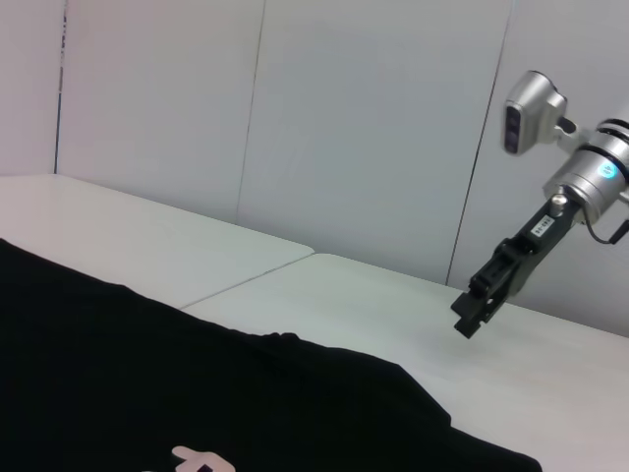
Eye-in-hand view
The plain white table at column 324, row 296 is how far from the camera?
1) 0.742 m
2) 0.148 m
3) 0.253 m
4) 0.433 m
1)
Say how much deeper point column 374, row 165 sits than point column 56, row 370.
1) 0.447 m
2) 0.230 m
1)
Between point column 30, row 359 and point column 608, row 295, which is further from where the shot was taken?
1) point column 608, row 295
2) point column 30, row 359
1)
How far is point column 341, row 249 from me, looking through this camera?
1) 0.958 m
2) 2.027 m
1)
